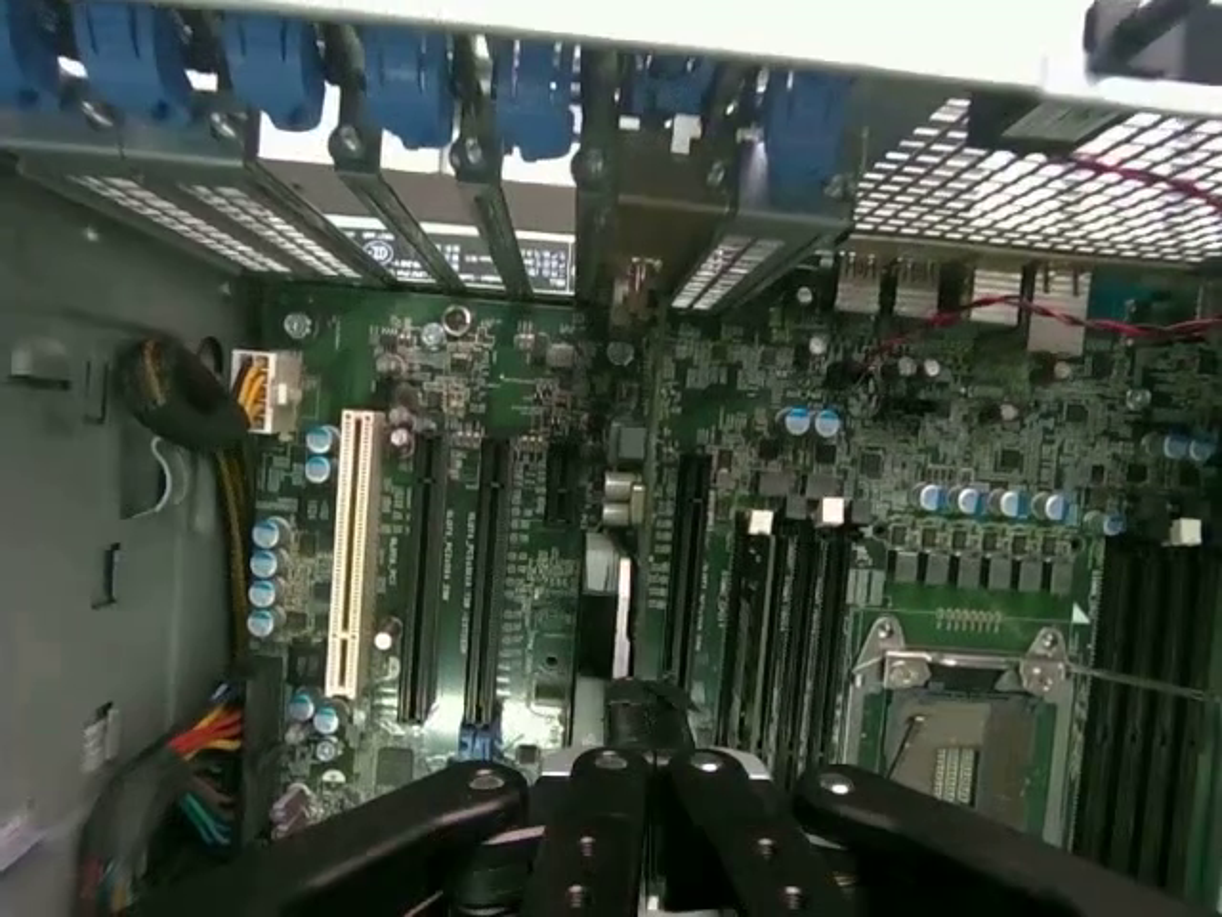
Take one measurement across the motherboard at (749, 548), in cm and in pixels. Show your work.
Actual span: about 27.2 cm
Endpoints: (254, 544), (1106, 552)
Span in the image = sqrt((1106 - 254)^2 + (552 - 544)^2) = 852 px
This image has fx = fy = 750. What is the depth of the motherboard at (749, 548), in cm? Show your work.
Depth = focal length * actual span / span in the image = 750 * 27.2 / 852 = 23.9 cm
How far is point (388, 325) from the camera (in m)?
0.23
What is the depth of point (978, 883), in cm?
8.2
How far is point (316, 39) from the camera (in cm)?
11.4
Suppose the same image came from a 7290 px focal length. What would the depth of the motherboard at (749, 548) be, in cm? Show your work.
Depth = focal length * actual span / span in the image = 7290 * 27.2 / 852 = 232.7 cm
